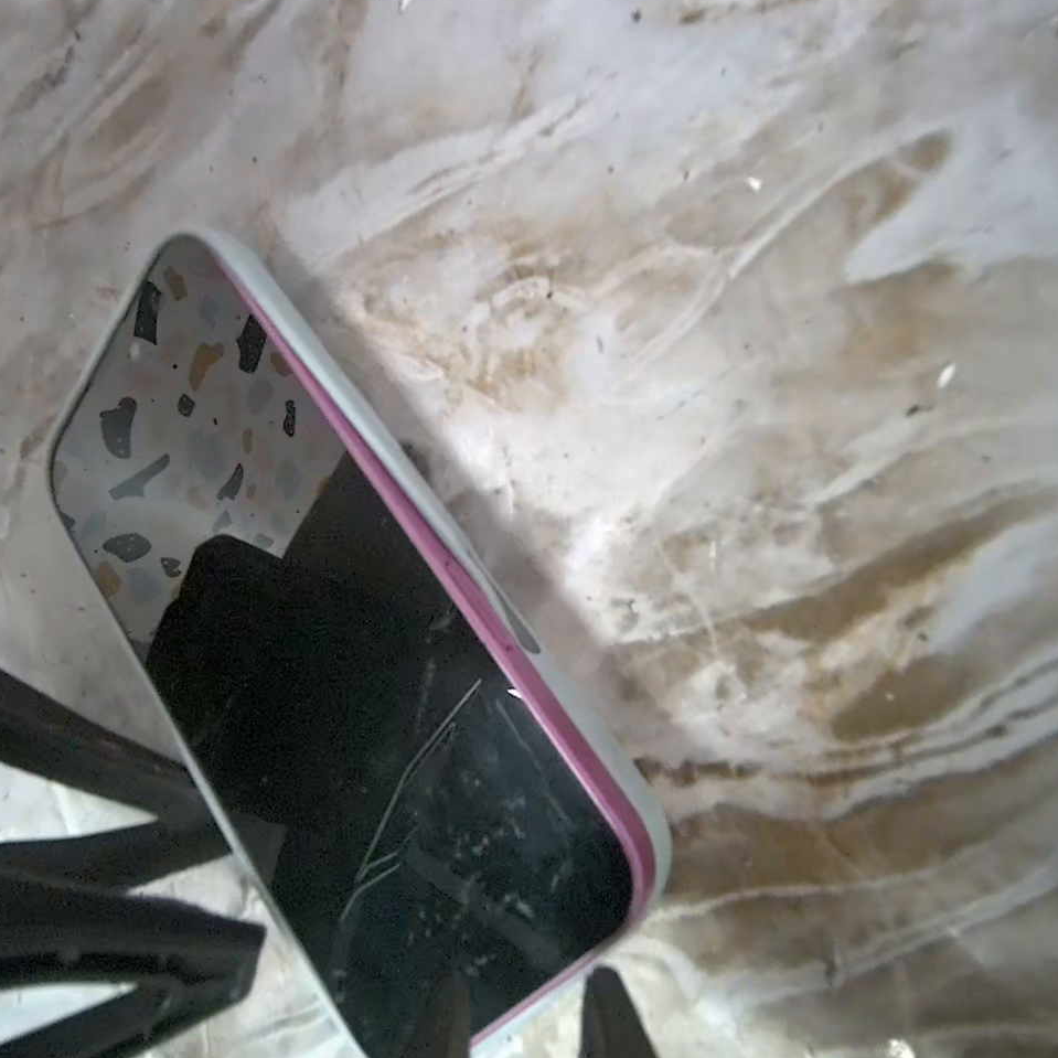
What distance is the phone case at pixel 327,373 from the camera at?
137 mm.
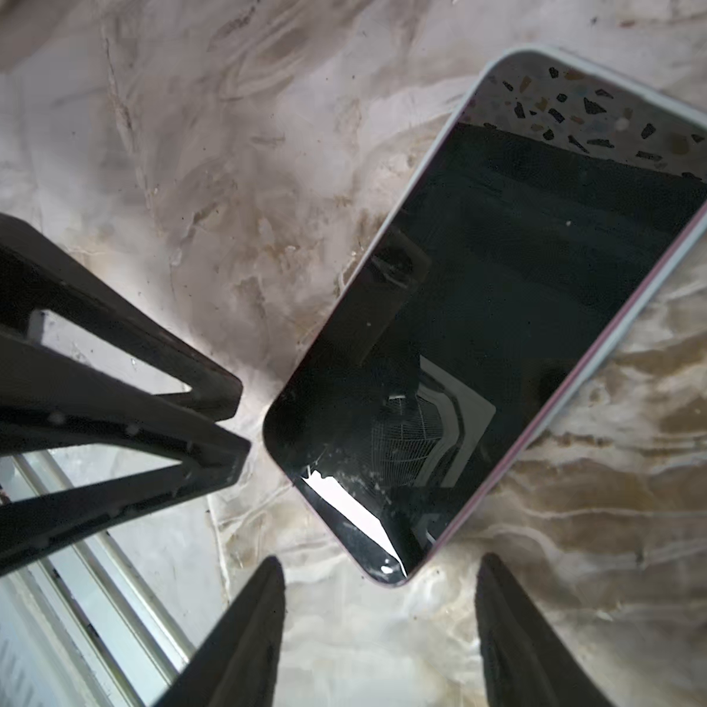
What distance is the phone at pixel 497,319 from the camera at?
118 mm.
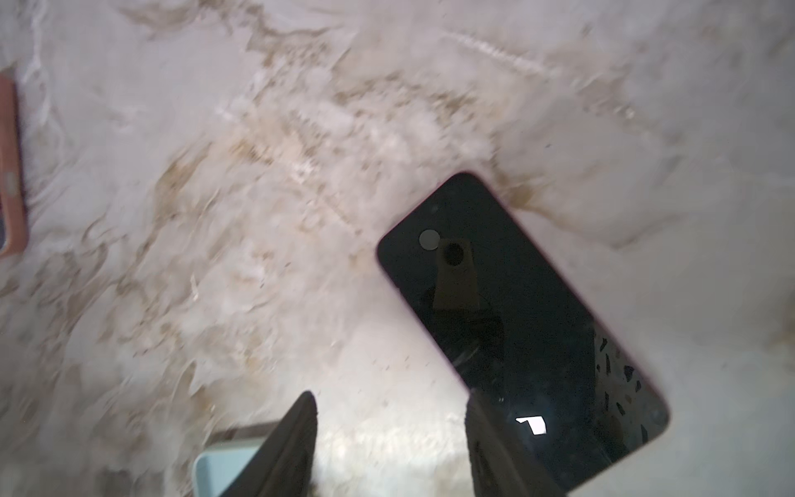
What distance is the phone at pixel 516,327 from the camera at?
143 mm.
